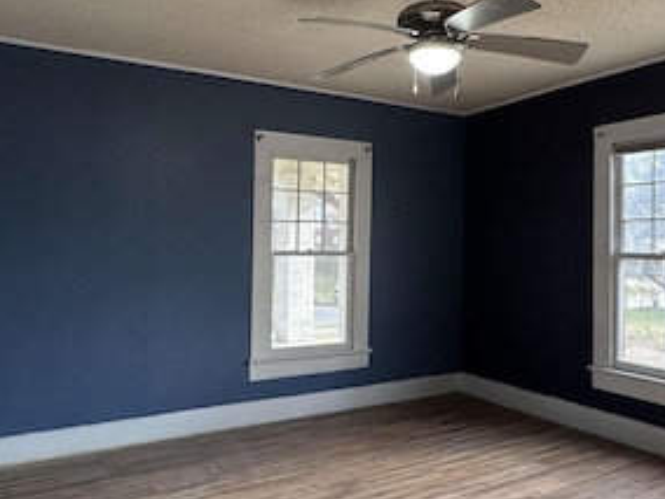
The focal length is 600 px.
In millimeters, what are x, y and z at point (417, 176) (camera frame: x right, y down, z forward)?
(789, -659, 5327)

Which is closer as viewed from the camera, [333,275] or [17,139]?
[17,139]

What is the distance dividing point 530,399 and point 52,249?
3706 mm

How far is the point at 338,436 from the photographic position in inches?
170

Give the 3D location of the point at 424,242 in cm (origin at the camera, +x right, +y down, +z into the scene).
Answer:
(86, -7, 539)

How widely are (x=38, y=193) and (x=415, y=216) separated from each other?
2957mm

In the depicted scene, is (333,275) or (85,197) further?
(333,275)

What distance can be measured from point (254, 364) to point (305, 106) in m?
2.04

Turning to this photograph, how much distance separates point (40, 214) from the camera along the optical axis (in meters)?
3.93

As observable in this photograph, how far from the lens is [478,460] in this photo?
3.81m

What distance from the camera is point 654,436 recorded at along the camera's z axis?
3.84 meters

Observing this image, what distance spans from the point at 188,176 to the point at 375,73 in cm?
153

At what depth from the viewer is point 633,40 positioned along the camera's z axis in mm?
3497

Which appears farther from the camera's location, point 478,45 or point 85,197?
point 85,197

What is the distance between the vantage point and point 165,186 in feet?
14.1

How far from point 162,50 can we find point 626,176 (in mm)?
3301

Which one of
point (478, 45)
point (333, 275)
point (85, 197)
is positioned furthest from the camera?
point (333, 275)

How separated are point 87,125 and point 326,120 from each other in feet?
5.82

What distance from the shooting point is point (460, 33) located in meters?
2.44

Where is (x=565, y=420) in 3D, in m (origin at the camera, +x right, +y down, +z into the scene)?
(1.80, 1.30, 4.50)

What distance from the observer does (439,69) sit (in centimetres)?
263

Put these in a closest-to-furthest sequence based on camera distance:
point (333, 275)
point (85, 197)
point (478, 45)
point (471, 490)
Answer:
1. point (478, 45)
2. point (471, 490)
3. point (85, 197)
4. point (333, 275)

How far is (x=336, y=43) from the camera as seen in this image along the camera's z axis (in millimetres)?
3654
